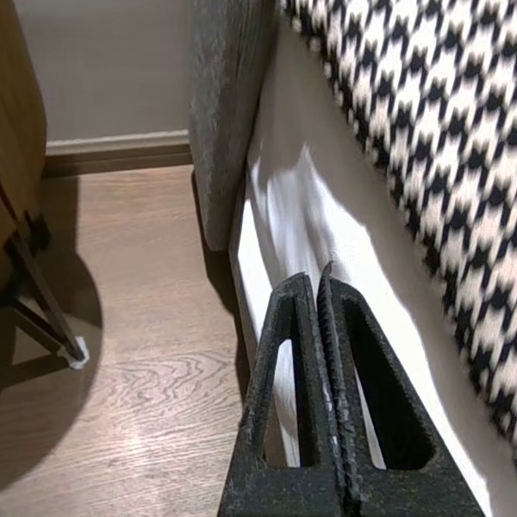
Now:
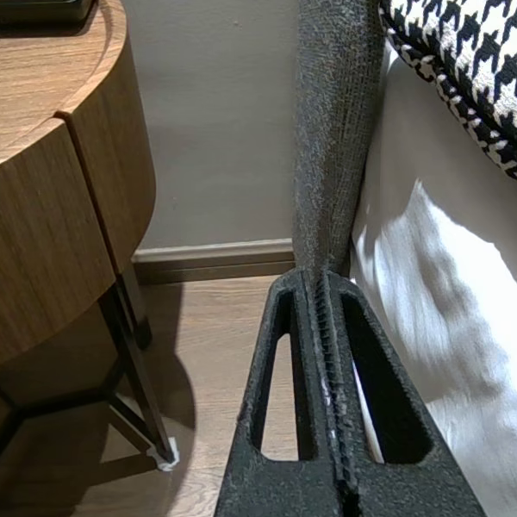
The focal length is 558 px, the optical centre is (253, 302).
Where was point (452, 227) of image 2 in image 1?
[333, 204]
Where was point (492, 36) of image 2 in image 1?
[372, 46]
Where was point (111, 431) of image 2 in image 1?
[19, 333]
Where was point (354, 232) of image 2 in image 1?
[249, 159]
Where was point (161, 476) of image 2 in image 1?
[73, 373]
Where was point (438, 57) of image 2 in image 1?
[325, 46]
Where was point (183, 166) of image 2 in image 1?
[69, 58]
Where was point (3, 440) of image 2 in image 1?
out of view
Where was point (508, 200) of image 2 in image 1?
[379, 193]
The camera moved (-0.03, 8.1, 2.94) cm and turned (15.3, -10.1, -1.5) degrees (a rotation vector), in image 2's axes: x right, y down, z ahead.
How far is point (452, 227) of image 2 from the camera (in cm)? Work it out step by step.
In image 1: (333, 204)
Lens distortion: small
Corrected for the turn = (333, 204) rotated by (-15.3, 10.1, 1.5) degrees = (437, 357)
Shift in y = 357 - 227 = 130 px
Pixels from centre = 357 - 302 = 55 px
Depth = (focal length × move down - pixels from centre × move ahead) / shift = (558 × 8.1 - 55 × 2.94) / 130 = (4519.8 - 161.7) / 130 = 4358.1 / 130 = 33.5 cm
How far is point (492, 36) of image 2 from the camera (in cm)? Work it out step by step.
In image 1: (372, 46)
Lens distortion: small
Corrected for the turn = (372, 46) rotated by (-15.3, 10.1, 1.5) degrees = (471, 206)
Shift in y = 206 - 36 = 170 px
Pixels from centre = 206 - 302 = -96 px
Depth = (focal length × move down - pixels from centre × move ahead) / shift = (558 × 8.1 - (-96) × 2.94) / 170 = (4519.8 - (-282.24)) / 170 = 4802.04 / 170 = 28.2 cm
